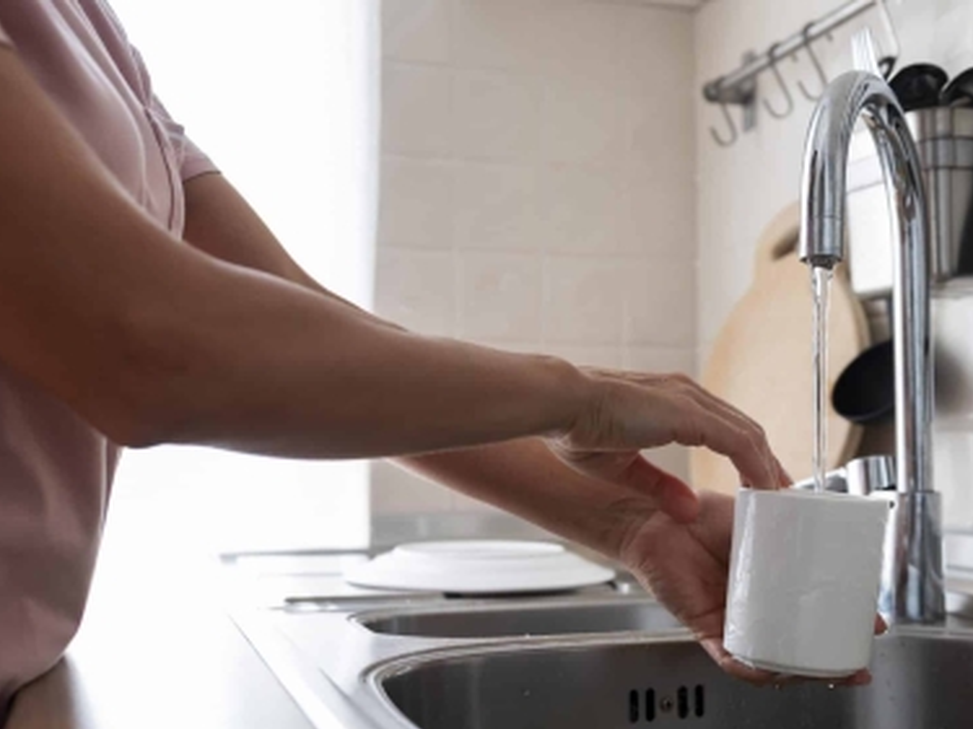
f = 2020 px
Of the pair the white ceramic dish near 478,569 and the chrome faucet, the one farther out is the white ceramic dish.
In camera coordinates, the black utensil near 867,387 has a depth of 5.3 ft.
Measured from the camera, the white mug is 3.4 ft away.
The z-distance from the camera to the surface at 930,595 is 4.3 ft.
